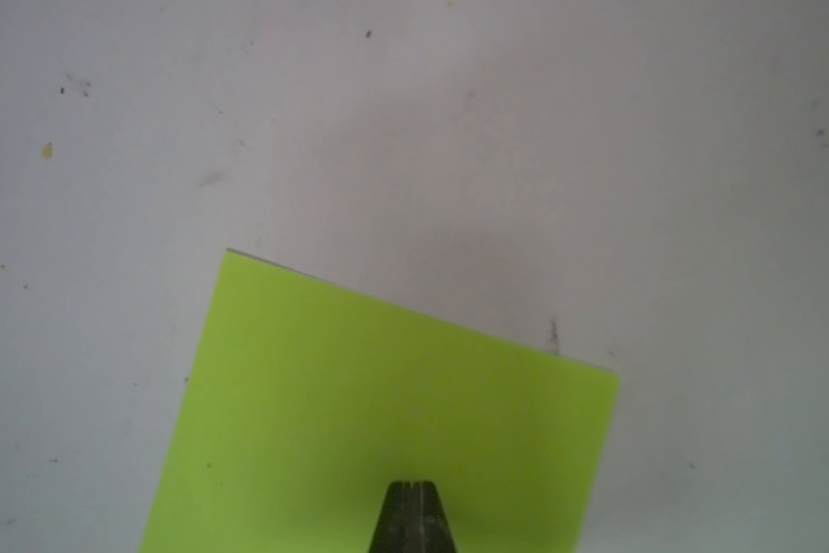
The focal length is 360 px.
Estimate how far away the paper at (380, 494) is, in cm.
10.1
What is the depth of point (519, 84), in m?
0.10
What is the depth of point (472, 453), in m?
0.10
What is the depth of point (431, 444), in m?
0.10
